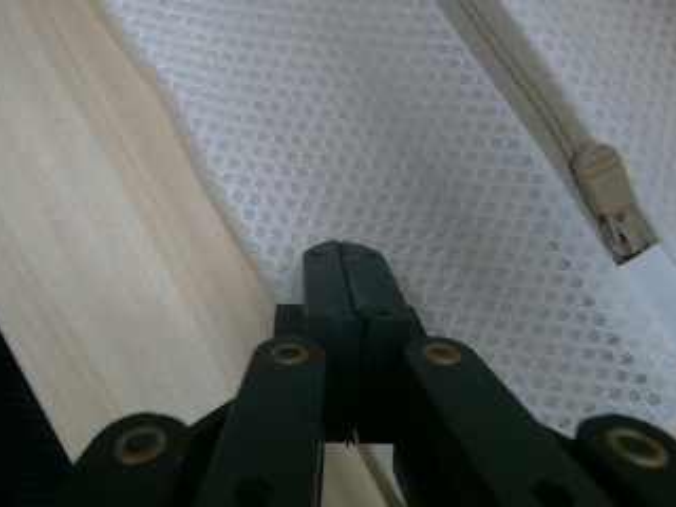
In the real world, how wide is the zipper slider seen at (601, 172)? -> Something like 1.1 cm.
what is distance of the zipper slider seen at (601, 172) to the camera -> It's 11.0 cm away.
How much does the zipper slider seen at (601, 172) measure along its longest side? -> Around 2.8 cm, longest side.
